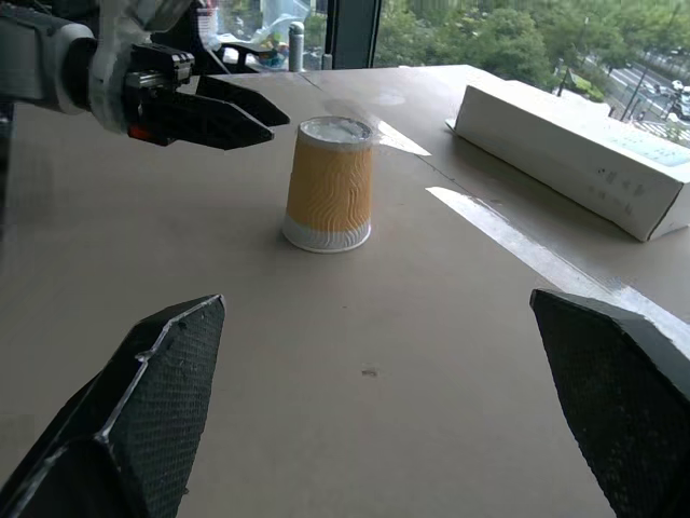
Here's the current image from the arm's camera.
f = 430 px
Which is farther away in this picture, the spot at (161, 66) or the spot at (569, 393)? spot at (161, 66)
Between the spot at (576, 401) and the spot at (465, 427), what's the distance in centimeters? No need to be exact. 15
Depth to the spot at (19, 44), please. In centimeters, please. No need to be exact. 26
Tell me which of the spot at (328, 147) and the spot at (576, 401) sits nearer to the lens. spot at (576, 401)
i need the depth for the spot at (465, 427)
In centimeters, please. No need to be exact. 22
The spot at (640, 241) — depth in centimeters? No need to be exact. 39
how far apart the spot at (328, 147) and the spot at (640, 241)
In centimeters, please. No need to be exact. 31
